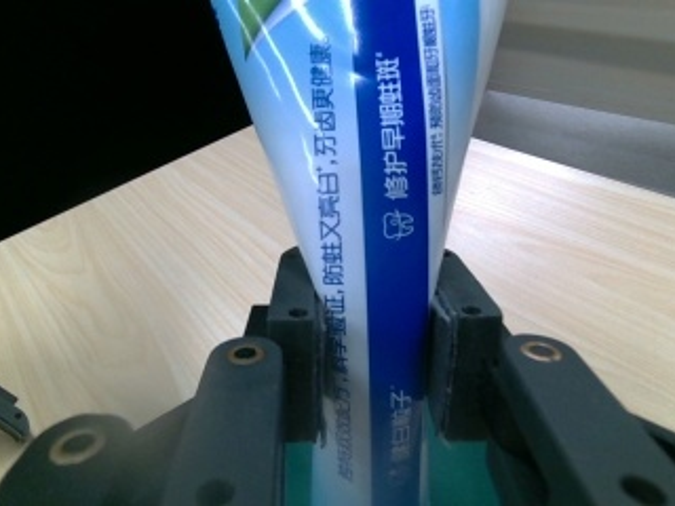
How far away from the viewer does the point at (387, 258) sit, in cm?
About 8.1 centimetres.
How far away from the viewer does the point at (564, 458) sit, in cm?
About 5.3 centimetres.
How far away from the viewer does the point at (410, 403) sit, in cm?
About 8.9 centimetres.
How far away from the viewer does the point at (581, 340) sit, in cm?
About 25.0 centimetres.
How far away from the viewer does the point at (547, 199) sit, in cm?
About 35.0 centimetres.
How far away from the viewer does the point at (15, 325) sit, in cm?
About 32.0 centimetres.
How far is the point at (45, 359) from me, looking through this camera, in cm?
About 29.1 centimetres.
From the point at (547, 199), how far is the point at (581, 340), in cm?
About 13.6 centimetres.
